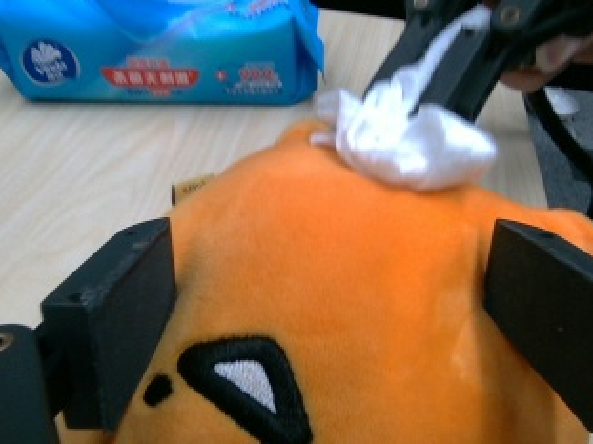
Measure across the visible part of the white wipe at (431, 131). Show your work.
Real size: about 3.6 cm
Edge pixels: (397, 70), (460, 182)
Size in pixels = sqrt((460 - 397)^2 + (182 - 70)^2) = 129 px
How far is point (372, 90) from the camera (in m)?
0.116
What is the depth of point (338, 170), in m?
0.112
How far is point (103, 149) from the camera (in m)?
0.250
